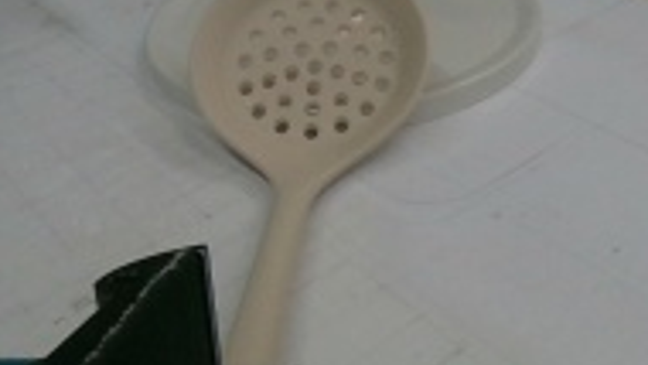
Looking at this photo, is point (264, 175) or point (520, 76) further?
point (520, 76)

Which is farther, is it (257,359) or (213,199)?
(213,199)

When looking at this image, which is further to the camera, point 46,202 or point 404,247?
point 46,202

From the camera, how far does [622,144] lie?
0.996 ft

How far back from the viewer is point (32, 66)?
422 mm

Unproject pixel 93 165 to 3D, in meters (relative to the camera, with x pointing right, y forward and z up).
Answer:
(-0.096, 0.338, 0.006)

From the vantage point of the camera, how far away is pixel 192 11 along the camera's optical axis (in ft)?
1.41

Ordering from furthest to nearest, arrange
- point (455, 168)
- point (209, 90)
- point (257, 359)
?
point (209, 90) → point (455, 168) → point (257, 359)

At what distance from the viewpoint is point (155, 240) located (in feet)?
0.95

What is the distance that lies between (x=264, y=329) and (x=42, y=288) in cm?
8.6

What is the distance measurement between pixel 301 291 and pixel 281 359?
0.03 m

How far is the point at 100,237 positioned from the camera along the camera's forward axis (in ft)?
0.97

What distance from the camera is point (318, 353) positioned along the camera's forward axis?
0.23 meters

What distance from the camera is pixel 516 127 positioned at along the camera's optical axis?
323 millimetres

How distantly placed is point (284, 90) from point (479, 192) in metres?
0.10

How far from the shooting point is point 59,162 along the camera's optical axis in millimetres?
343

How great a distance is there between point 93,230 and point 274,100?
0.296 feet

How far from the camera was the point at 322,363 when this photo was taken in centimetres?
22.9

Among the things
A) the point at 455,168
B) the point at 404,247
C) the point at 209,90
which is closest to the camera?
the point at 404,247

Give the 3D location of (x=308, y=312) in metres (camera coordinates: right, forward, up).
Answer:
(-0.004, 0.248, -0.043)

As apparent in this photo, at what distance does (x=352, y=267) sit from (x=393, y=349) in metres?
0.04

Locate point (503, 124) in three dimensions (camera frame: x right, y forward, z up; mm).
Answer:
(80, 326, 26)

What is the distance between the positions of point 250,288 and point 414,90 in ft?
0.36
